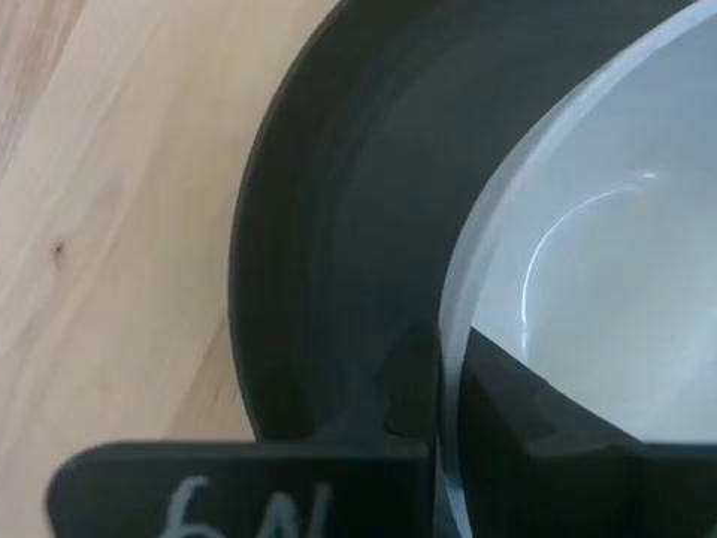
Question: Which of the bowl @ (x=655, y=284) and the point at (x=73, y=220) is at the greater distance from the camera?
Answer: point at (x=73, y=220)

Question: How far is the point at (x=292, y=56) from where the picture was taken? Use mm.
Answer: 173

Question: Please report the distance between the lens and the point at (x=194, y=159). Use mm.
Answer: 174

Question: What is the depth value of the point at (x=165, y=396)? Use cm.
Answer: 17.7

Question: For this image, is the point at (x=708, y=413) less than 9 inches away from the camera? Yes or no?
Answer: Yes

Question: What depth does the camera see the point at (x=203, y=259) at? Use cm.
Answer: 17.5

